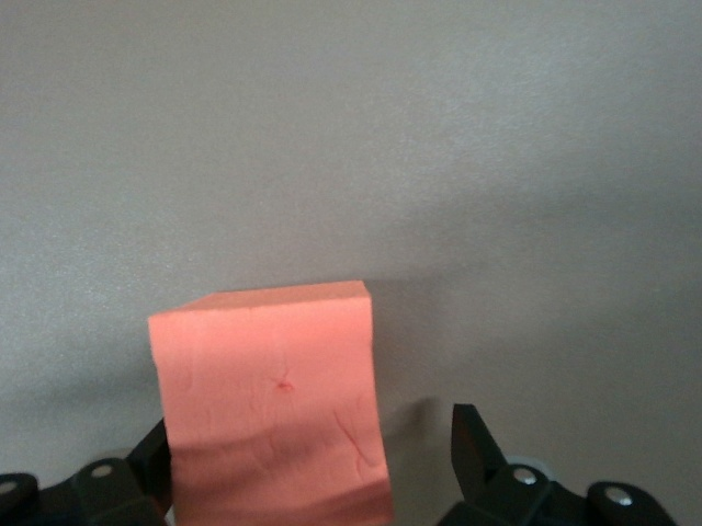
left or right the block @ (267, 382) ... left
